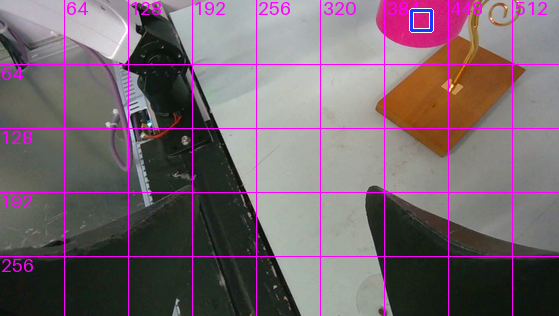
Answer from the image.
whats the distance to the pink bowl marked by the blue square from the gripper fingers Approx. 21.0 centimeters.
